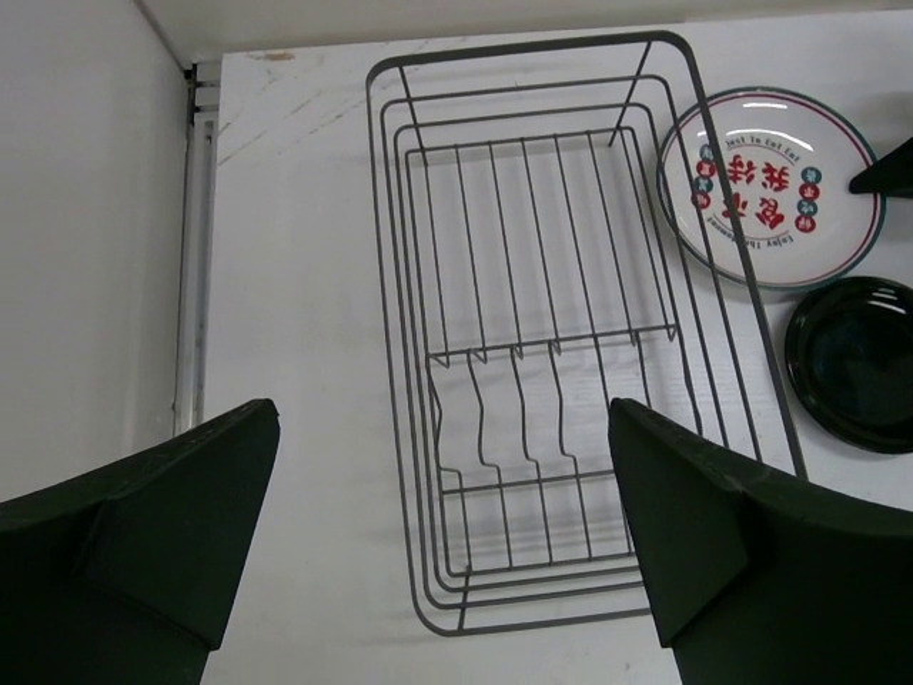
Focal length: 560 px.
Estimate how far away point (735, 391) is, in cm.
46.6
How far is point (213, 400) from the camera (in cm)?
46.9
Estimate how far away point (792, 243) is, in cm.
49.8
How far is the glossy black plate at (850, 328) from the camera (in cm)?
48.4
